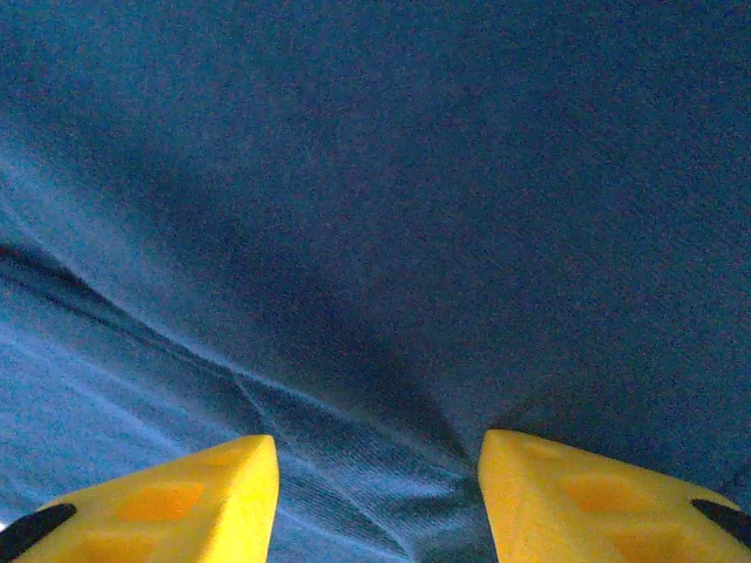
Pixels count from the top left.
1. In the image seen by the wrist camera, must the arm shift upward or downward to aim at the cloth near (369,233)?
Looks like up.
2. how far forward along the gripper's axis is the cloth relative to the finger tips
0.6 cm more.
